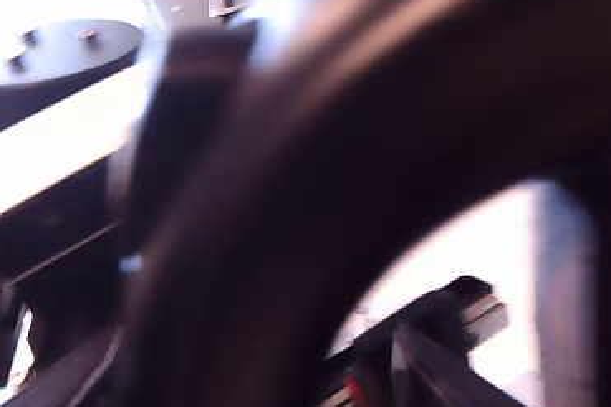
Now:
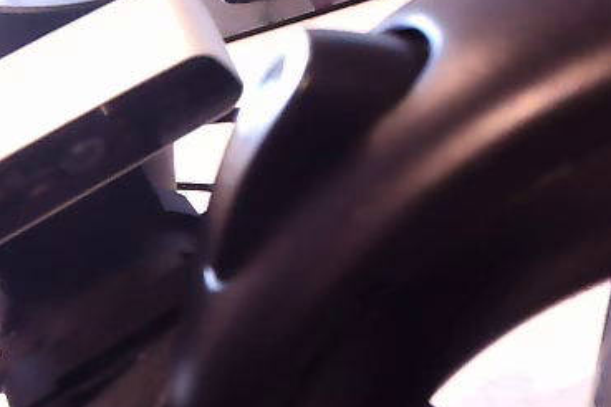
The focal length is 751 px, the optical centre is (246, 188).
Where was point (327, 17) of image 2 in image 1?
hidden
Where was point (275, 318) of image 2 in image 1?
moved
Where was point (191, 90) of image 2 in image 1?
moved
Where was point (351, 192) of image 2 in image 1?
moved
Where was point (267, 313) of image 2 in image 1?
moved
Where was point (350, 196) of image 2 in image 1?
moved
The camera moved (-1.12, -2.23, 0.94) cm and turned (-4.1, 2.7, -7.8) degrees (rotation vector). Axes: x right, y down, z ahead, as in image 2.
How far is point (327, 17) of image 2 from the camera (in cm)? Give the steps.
Same point in image 1: hidden, so can't triangulate
Estimated depth: about 68.2 cm
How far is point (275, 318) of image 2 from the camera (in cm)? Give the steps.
Same point in image 1: it moved, so can't triangulate
Estimated depth: about 7.6 cm
